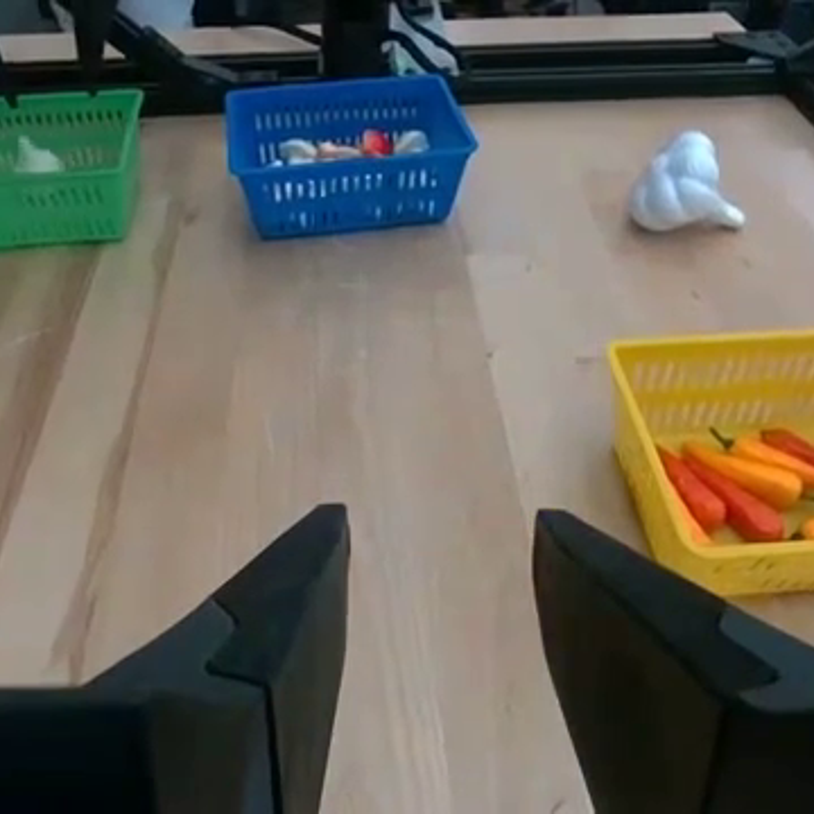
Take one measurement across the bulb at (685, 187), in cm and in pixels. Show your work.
Physical size: about 6.0 cm
Edges: (684, 132), (687, 224)
Size in pixels = sqrt((687 - 684)^2 + (224 - 132)^2) = 92 px
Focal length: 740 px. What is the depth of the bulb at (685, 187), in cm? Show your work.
Depth = focal length * physical size / size in pixels = 740 * 6.0 / 92 = 48.3 cm
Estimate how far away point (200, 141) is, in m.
0.572
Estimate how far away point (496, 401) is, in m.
0.381
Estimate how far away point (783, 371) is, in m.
0.339
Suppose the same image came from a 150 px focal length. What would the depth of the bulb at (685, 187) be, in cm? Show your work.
Depth = focal length * physical size / size in pixels = 150 * 6.0 / 92 = 9.8 cm
